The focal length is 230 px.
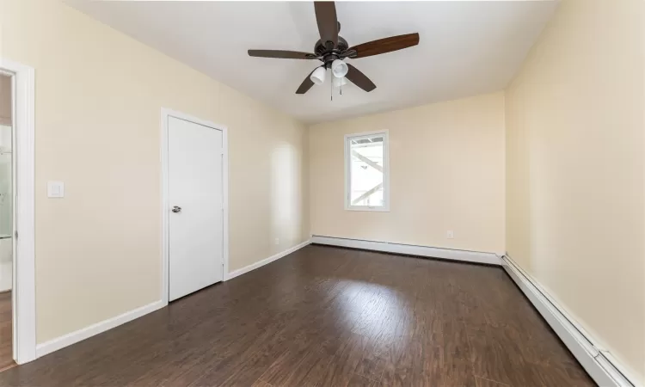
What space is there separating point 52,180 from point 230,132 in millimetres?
1790

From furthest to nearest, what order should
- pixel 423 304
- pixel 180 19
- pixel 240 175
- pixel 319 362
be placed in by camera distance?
pixel 240 175, pixel 423 304, pixel 180 19, pixel 319 362

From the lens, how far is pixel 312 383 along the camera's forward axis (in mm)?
1410

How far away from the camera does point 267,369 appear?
1.53 m

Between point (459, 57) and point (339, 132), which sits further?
point (339, 132)

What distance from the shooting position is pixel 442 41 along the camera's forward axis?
224 cm

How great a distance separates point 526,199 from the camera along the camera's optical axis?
2613 mm

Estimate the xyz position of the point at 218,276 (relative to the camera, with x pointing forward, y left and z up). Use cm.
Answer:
(301, 135, -107)

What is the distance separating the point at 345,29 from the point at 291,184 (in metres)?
2.90

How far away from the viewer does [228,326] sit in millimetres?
2031

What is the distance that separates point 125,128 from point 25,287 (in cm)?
137

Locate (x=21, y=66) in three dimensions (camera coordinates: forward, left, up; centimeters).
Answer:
(158, 204, 86)

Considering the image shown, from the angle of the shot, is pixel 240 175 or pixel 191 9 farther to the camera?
pixel 240 175

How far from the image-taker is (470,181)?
372 centimetres

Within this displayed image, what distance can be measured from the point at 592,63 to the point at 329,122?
382 cm

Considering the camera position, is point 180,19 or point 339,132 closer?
point 180,19

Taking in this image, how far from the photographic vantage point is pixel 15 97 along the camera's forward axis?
1.58m

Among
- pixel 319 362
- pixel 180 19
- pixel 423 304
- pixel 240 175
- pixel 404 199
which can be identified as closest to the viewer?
pixel 319 362

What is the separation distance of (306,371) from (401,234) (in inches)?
125

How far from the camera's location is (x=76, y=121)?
184cm

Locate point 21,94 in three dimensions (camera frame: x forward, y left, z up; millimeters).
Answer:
(1585, 2045, 674)

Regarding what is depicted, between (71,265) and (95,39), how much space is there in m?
1.84

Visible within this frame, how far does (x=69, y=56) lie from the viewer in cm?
181
